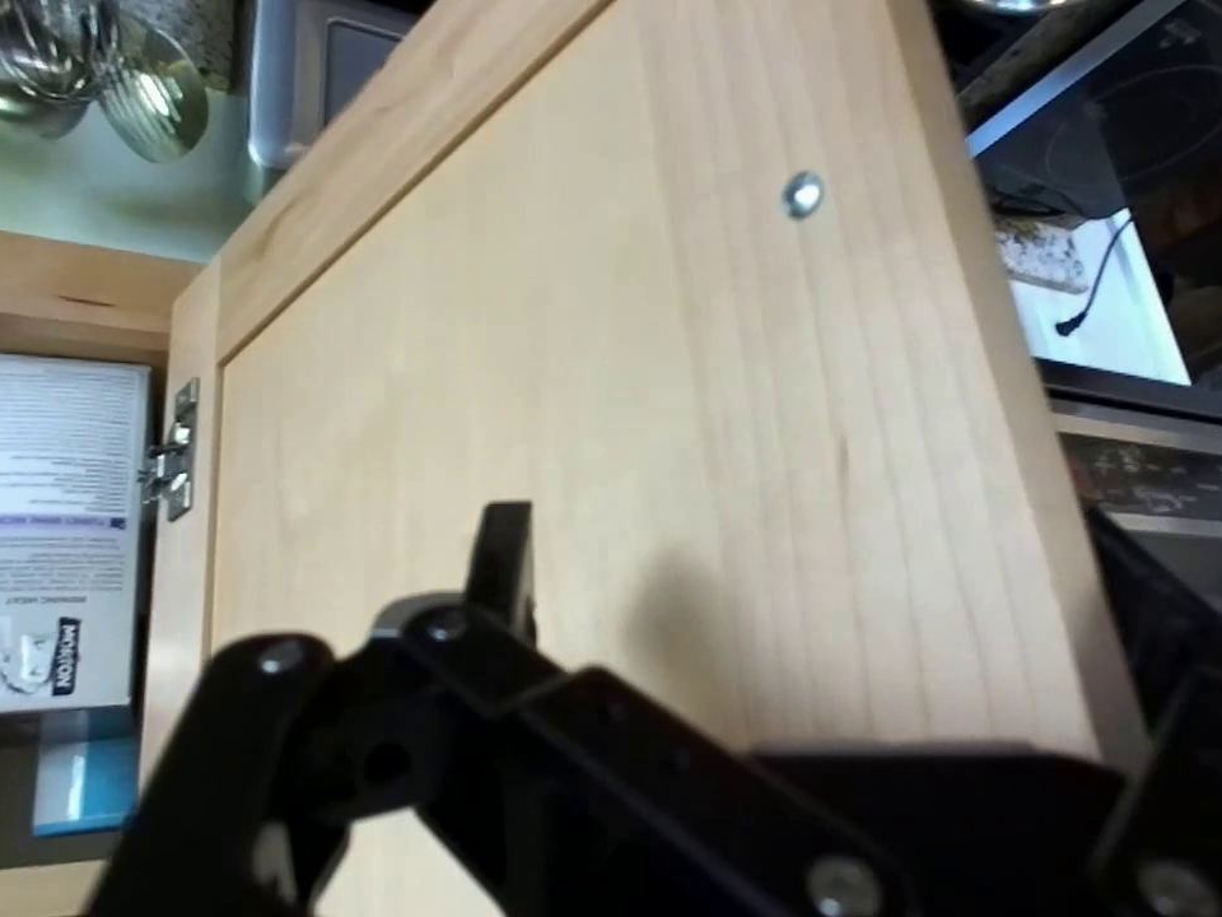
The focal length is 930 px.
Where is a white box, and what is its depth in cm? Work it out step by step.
Pixel: (50, 535)
Edge pixels: (31, 713), (56, 358)
Size in the image = sqrt((56 - 31)**2 + (713 - 358)**2) = 356 px
True size ~ 16.7 cm
Depth = focal length * true size / size in the image = 930 * 16.7 / 356 = 43.6 cm
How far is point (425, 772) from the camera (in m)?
0.117
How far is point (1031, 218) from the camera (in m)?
1.392
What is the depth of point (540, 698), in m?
0.094
